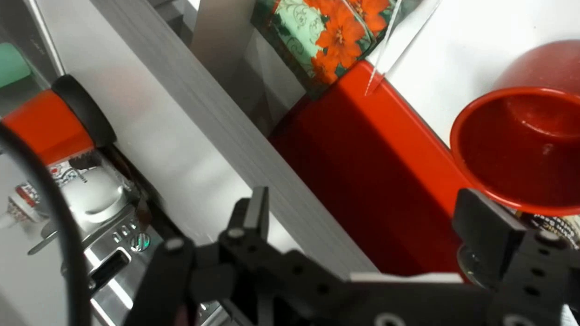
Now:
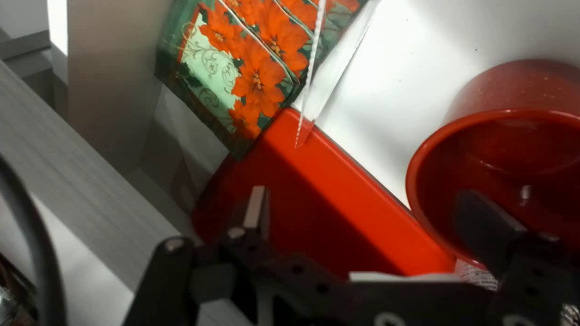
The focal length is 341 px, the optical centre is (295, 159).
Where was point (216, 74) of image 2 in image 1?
[304, 26]
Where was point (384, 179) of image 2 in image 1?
[436, 125]
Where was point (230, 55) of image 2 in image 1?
[318, 11]
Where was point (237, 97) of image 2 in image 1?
[320, 48]
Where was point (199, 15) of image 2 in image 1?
out of view
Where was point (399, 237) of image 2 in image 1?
[443, 178]
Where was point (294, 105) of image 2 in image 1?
[368, 59]
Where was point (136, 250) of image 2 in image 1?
[250, 161]
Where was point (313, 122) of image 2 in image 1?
[383, 75]
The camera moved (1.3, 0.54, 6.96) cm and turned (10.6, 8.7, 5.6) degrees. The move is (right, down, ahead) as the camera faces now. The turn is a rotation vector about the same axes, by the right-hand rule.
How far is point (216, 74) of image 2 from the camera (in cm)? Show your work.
Match in image 1: (304, 26)
Lens distortion: small
Corrected for the turn = (304, 26) rotated by (-10.6, -8.7, -5.6) degrees = (243, 96)
Parallax in x = 243 - 216 = 27 px
Pixels from centre = 243 - 295 = -52 px
Depth = (focal length * move right - pixels from centre * move ahead) / parallax = (341 * 1.3 - (-52) * 6.96) / 27 = (443.3 - (-361.92)) / 27 = 805.22 / 27 = 29.8 cm
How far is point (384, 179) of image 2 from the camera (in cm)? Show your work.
Match in image 1: (436, 125)
Lens distortion: small
Corrected for the turn = (436, 125) rotated by (-10.6, -8.7, -5.6) degrees = (377, 178)
Parallax in x = 377 - 384 = -7 px, too small to triangulate
Depth ~ 27.5 cm
